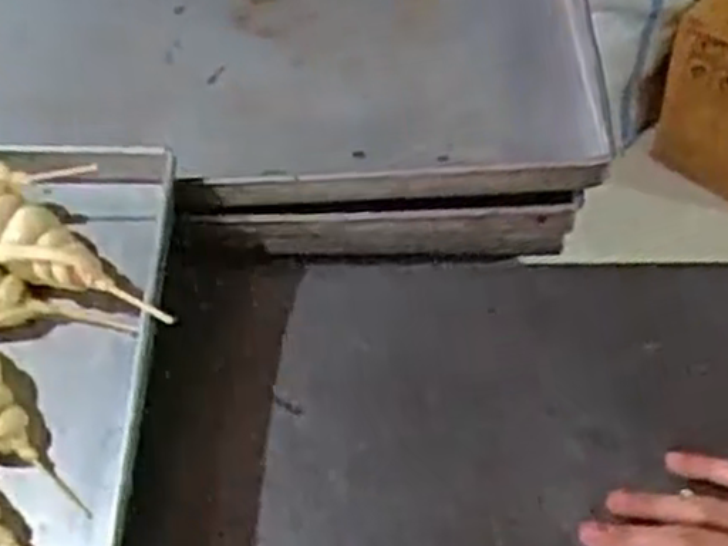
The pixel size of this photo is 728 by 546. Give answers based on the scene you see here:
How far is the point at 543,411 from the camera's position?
64.4 centimetres

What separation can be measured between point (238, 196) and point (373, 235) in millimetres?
90

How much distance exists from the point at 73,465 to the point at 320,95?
36.0 cm

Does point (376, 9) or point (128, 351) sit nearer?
point (128, 351)

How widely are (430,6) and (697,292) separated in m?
0.307

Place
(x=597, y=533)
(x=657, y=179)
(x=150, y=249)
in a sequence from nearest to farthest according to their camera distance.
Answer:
(x=597, y=533), (x=150, y=249), (x=657, y=179)

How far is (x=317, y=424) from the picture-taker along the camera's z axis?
2.047 feet

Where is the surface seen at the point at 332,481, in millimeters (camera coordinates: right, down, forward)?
(-18, 118, 609)

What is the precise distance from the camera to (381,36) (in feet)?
2.717

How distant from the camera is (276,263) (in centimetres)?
70.4

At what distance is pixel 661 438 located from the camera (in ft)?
2.078

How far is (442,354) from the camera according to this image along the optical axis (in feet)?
2.182

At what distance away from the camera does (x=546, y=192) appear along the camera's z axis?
2.216 feet

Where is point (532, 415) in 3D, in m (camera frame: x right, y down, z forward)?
(0.100, 0.085, 0.644)

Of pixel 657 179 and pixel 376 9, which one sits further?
pixel 657 179

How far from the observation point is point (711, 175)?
188.4 centimetres

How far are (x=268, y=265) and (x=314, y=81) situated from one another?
0.175 meters

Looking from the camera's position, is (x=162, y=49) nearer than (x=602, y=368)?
No

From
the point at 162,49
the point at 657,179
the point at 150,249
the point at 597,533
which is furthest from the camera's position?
the point at 657,179

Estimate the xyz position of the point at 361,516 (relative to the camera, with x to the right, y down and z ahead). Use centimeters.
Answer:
(-0.1, 13.6, 59.8)

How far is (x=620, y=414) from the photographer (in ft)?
2.115

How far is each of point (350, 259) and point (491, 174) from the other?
0.364 ft

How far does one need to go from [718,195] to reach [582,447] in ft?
4.570
